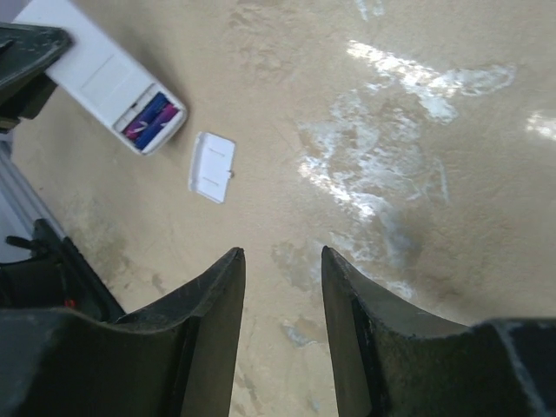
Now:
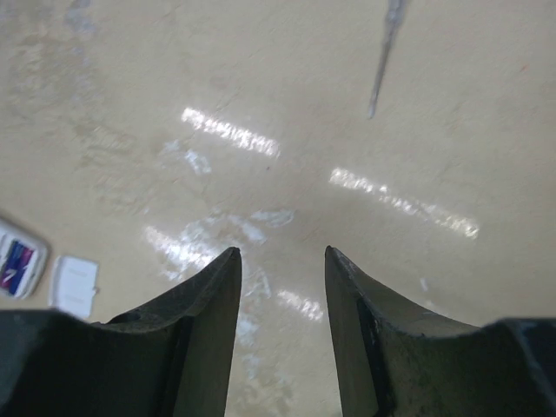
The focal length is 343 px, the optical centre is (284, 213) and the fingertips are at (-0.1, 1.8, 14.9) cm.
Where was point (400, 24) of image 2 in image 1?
out of view
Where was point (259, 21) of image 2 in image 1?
out of view
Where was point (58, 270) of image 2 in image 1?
[199, 147]
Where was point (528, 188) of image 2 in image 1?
out of view
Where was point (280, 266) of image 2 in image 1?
[473, 158]
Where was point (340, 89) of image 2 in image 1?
out of view
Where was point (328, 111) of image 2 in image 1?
out of view
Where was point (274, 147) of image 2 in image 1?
out of view
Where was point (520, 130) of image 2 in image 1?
out of view
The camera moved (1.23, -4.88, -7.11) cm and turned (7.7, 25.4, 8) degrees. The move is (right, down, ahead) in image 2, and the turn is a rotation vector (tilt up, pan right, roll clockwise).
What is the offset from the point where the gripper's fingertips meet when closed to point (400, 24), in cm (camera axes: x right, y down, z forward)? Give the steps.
Same point in image 1: out of view, so can't triangulate
Depth ≈ 23.8 cm
Right of the camera ≈ 8.1 cm
Down from the camera ≈ -13.3 cm
Offset = (right, down, depth) − fingertips = (8.1, -13.3, 23.8) − (-0.1, 1.8, 14.9) = (8.2, -15.1, 8.9) cm
Between the fingers? no
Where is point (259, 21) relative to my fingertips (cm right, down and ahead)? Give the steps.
Same point in image 1: out of view, so can't triangulate
Depth ≈ 25.6 cm
Right of the camera ≈ -1.9 cm
Down from the camera ≈ -14.5 cm
Offset = (right, down, depth) − fingertips = (-1.9, -14.5, 25.6) − (-0.1, 1.8, 14.9) = (-1.8, -16.3, 10.7) cm
Between the fingers? no
